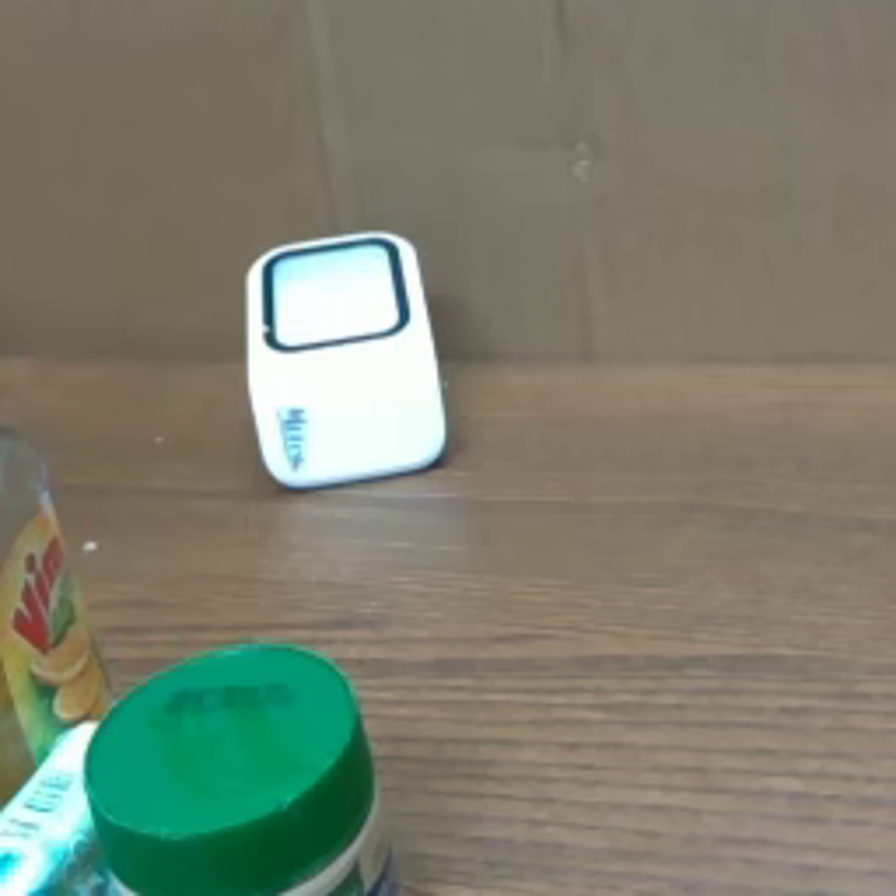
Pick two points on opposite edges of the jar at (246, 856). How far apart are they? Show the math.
True span ≈ 6.1 cm
Edges: (116, 887), (379, 825)
Apparent span = √((379 − 116)² + (887 − 825)²) = 270 px
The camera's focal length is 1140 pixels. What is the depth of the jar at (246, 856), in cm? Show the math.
Distance from the camera = focal length × true span / apparent span = 1140 × 6.1 / 270 = 25.8 cm
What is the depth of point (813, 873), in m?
0.313
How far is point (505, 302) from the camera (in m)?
0.660
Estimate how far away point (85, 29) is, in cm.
66.8
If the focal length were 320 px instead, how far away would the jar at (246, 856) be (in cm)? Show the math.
Distance from the camera = focal length × true span / apparent span = 320 × 6.1 / 270 = 7.2 cm
